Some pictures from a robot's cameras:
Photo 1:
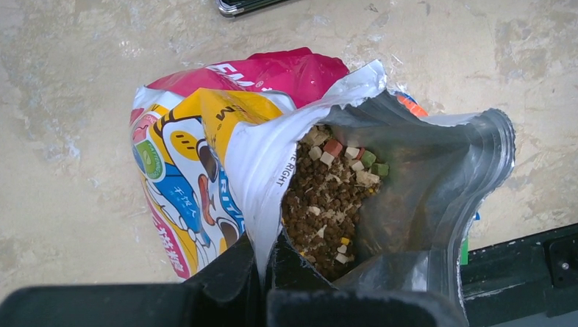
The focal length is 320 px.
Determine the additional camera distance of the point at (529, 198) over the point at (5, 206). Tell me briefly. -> The point at (529, 198) is farther by 6.1 centimeters.
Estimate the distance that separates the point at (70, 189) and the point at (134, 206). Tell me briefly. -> 8.1 centimeters
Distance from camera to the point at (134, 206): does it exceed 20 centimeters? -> yes
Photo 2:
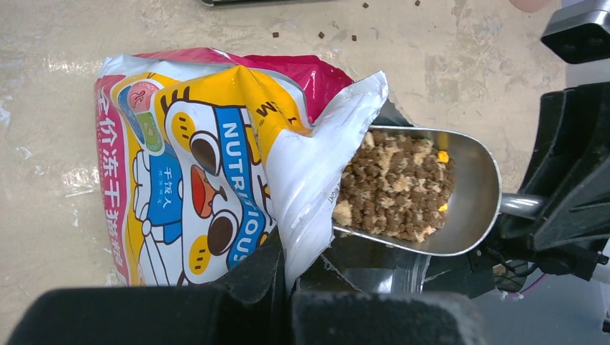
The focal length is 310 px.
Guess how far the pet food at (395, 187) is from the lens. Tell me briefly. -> Maybe 19.5 centimeters.
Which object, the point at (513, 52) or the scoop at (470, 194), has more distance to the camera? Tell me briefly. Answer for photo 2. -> The point at (513, 52) sits farther back.
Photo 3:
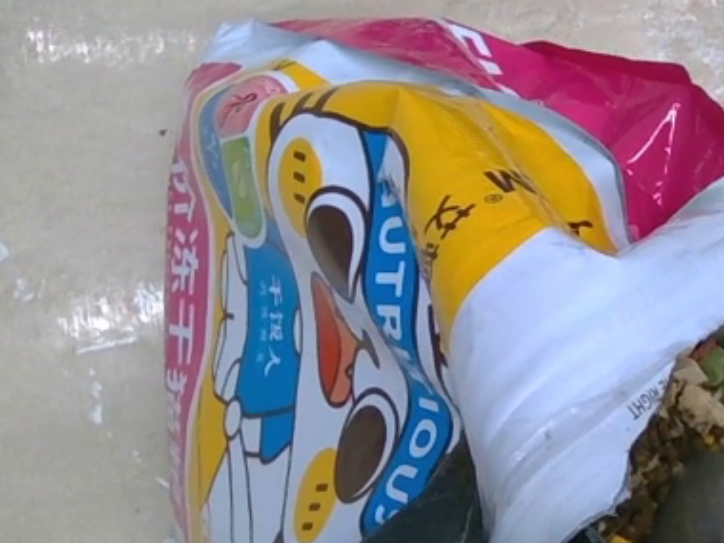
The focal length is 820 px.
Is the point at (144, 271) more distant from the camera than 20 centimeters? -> yes
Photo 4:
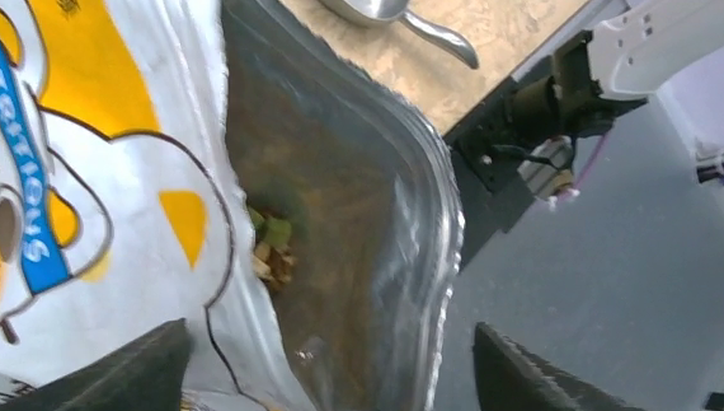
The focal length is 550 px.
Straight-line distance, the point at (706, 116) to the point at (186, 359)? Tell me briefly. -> It comes to 85.2 centimeters.
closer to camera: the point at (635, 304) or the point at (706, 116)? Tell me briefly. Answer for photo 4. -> It's the point at (635, 304).
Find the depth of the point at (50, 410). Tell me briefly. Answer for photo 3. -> It's 41.3 centimeters away.
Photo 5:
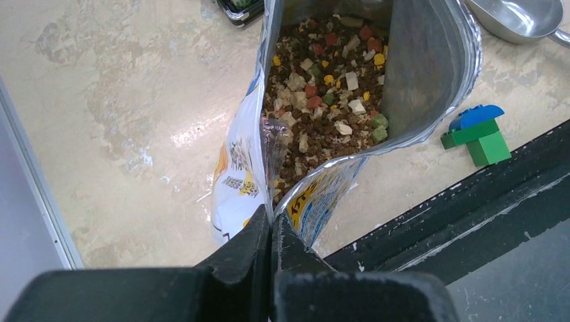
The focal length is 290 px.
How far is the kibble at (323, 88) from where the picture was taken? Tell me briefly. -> The kibble at (323, 88) sits about 39.1 centimeters away.
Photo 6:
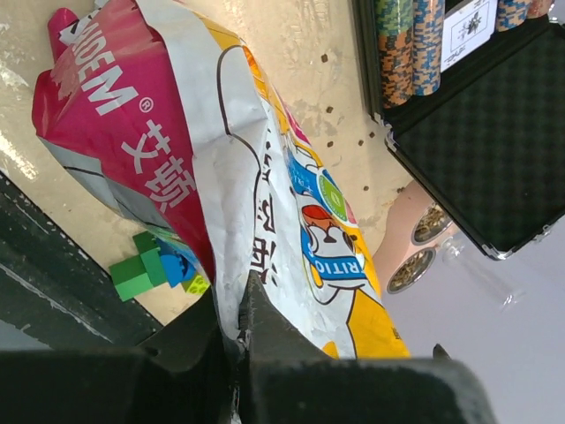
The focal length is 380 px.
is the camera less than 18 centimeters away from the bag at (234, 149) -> yes
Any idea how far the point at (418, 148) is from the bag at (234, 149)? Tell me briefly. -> 42.8 centimeters
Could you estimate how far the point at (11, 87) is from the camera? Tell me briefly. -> Close to 27.6 centimeters.
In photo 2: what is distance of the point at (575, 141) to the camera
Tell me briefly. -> Close to 23.8 centimeters.
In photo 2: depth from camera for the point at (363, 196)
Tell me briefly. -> The point at (363, 196) sits about 20.3 centimeters away.
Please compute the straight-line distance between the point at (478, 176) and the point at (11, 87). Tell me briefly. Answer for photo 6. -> approx 50.5 centimeters
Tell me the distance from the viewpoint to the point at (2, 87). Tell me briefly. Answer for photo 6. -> It's 27.2 centimeters away.
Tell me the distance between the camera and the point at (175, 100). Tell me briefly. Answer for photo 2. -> Somewhere near 17.3 centimeters.
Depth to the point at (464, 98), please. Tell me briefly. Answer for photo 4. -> About 59.9 centimeters from the camera.
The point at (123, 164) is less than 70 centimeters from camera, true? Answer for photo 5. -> yes
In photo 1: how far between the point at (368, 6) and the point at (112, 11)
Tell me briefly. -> It comes to 31.3 centimeters.
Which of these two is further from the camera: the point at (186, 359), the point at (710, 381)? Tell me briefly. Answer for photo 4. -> The point at (710, 381), by depth.
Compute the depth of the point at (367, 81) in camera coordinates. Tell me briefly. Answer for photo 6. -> The depth is 46.1 centimeters.
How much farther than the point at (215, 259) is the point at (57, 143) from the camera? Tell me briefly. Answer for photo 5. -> The point at (57, 143) sits 36.6 centimeters further back.
